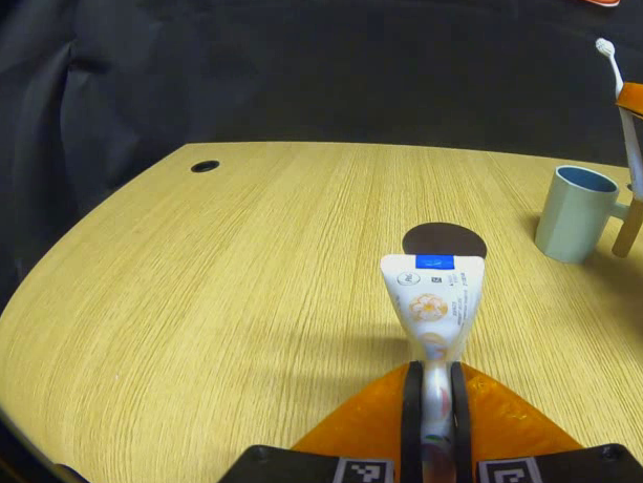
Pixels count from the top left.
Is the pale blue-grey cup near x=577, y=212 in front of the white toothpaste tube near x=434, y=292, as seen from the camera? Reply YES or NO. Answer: NO
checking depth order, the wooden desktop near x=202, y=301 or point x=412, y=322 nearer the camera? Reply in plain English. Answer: In this photo, of the wooden desktop near x=202, y=301 and point x=412, y=322, the one closer to the camera is point x=412, y=322.
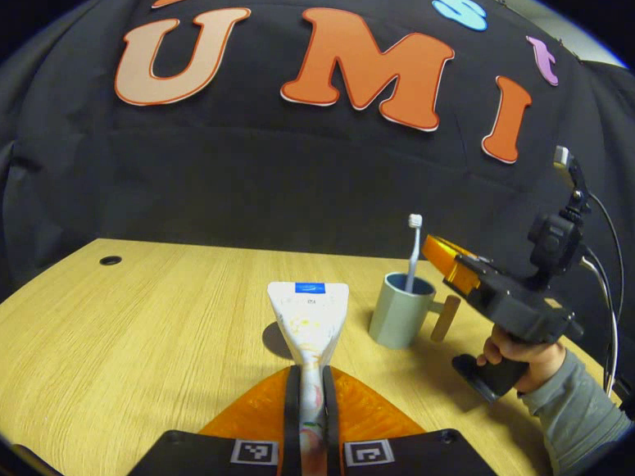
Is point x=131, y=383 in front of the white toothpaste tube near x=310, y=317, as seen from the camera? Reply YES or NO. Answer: NO
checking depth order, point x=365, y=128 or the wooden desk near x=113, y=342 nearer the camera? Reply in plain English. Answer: In this photo, of point x=365, y=128 and the wooden desk near x=113, y=342, the one closer to the camera is the wooden desk near x=113, y=342.
